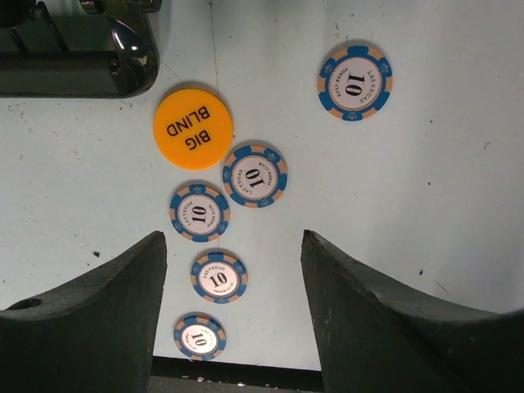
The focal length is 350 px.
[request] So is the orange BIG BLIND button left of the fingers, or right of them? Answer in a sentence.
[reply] Pretty sure it's left.
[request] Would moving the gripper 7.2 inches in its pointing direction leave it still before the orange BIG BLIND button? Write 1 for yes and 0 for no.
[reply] 0
